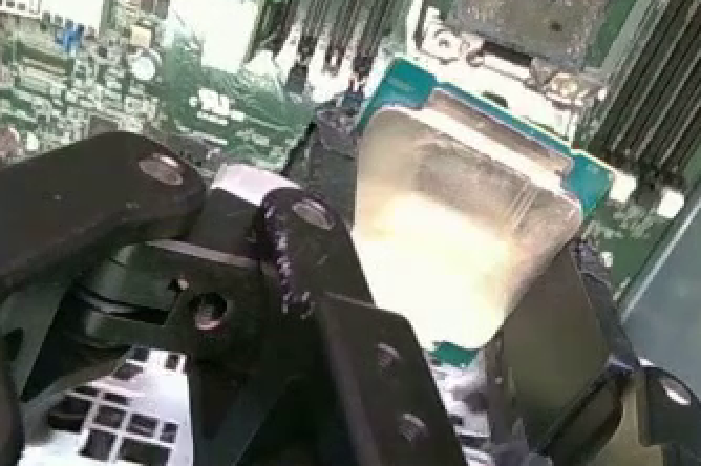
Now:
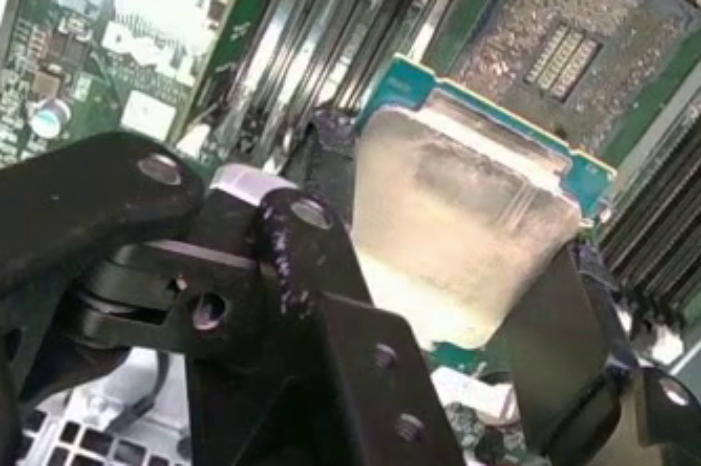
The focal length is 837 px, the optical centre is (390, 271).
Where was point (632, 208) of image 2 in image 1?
[626, 85]
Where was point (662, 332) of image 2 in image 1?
[664, 190]
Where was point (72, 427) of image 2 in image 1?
hidden
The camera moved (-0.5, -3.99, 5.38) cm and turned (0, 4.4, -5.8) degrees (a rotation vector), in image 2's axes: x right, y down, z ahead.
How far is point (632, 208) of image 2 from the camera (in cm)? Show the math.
In image 1: (626, 85)
Lens distortion: small
With the camera's turn undone = (626, 85) rotated by (0, -4.4, 5.8) degrees = (575, 110)
Parallax in y = 110 - 208 = -98 px
Pixels from centre = 110 - 271 = -161 px
Depth = (focal length · move down - pixels from centre · move ahead) / parallax = (837 · (-3.99) - (-161) · 5.38) / (-98) = (-3339.63 - (-866.18)) / (-98) = -2473.45 / (-98) = 25.2 cm
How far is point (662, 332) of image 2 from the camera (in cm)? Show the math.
In image 1: (664, 190)
Lens distortion: small
With the camera's turn undone = (664, 190) rotated by (0, -4.4, 5.8) degrees = (601, 216)
Parallax in y = 216 - 332 = -116 px
Pixels from centre = 216 - 271 = -55 px
Depth = (focal length · move down - pixels from centre · move ahead) / parallax = (837 · (-3.99) - (-55) · 5.38) / (-116) = (-3339.63 - (-295.9)) / (-116) = -3043.73 / (-116) = 26.2 cm
